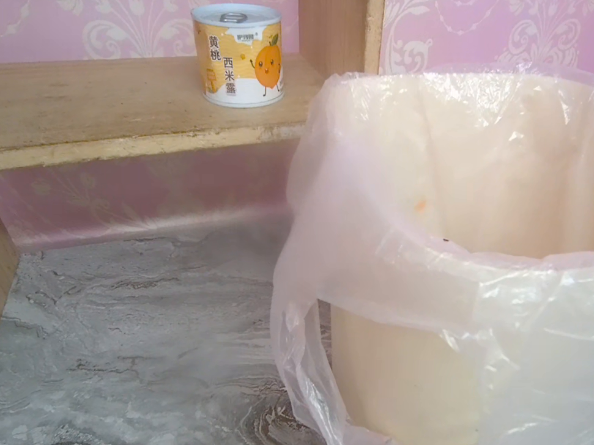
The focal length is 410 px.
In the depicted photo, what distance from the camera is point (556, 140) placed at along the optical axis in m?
0.297

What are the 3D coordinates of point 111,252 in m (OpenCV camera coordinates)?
(-0.237, 0.041, 0.575)

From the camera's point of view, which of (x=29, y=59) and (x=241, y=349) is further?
(x=29, y=59)

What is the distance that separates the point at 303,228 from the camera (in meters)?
0.189

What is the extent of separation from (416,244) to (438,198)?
221 millimetres

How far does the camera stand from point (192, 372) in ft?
1.376

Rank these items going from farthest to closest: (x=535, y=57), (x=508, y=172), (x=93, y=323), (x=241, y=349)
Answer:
(x=535, y=57), (x=93, y=323), (x=241, y=349), (x=508, y=172)

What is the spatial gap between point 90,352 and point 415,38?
0.537 meters

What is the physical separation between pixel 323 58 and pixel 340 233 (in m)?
0.322

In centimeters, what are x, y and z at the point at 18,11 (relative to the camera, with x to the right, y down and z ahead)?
(-28.1, -19.9, 49.1)

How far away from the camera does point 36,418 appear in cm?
39.0

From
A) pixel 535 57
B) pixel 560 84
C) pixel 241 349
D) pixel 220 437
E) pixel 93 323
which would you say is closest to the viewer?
pixel 560 84

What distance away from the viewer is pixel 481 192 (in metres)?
0.338

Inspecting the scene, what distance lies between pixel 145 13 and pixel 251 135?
0.826 feet

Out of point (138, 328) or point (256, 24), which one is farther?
point (138, 328)

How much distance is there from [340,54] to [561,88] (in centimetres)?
19.2

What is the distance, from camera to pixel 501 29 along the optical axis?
59.2 centimetres

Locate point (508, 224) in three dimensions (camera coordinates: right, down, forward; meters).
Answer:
(0.189, 0.001, 0.346)

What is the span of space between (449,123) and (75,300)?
1.470 feet

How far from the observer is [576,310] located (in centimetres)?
12.3

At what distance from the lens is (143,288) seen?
20.47 inches

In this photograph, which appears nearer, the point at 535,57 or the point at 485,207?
the point at 485,207

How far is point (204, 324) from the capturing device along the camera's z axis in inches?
18.54
